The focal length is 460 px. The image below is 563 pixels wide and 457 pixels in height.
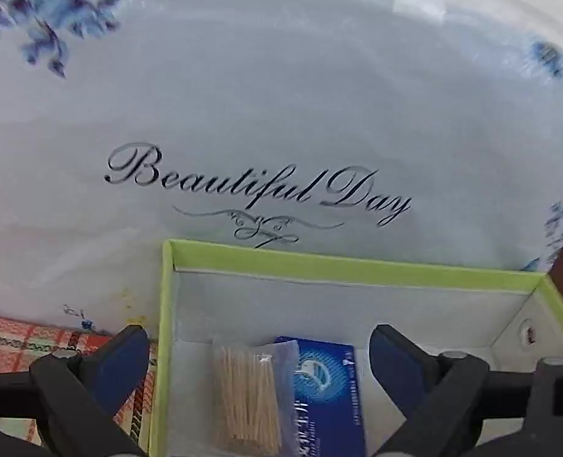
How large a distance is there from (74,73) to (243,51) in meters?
0.082

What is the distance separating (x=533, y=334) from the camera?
12.25 inches

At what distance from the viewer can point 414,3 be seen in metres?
0.200

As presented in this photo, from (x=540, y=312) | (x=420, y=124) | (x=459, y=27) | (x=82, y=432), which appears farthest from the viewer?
(x=540, y=312)

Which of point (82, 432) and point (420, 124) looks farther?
point (420, 124)

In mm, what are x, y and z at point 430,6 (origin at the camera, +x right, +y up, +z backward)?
(76, 110, -201)

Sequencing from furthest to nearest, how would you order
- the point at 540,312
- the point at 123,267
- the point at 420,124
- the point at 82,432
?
the point at 540,312, the point at 123,267, the point at 420,124, the point at 82,432

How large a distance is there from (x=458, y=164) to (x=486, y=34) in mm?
79

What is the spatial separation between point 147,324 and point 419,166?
0.205 m

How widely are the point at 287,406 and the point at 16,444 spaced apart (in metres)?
0.221

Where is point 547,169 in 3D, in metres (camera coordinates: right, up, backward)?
(0.178, 0.038, -0.267)

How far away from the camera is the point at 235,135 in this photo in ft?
0.745

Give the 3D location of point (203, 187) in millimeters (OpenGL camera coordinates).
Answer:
(-42, 22, -243)

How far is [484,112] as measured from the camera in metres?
0.237

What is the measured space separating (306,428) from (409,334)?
0.110 meters

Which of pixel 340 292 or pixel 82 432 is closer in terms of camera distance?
pixel 82 432

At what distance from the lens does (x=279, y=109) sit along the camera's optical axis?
0.222m

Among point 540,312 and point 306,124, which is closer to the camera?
point 306,124

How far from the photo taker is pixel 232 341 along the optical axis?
0.993 ft

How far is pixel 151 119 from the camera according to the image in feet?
0.707

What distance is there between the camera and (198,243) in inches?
9.98

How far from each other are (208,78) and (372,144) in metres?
0.094

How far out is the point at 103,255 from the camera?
0.262 metres
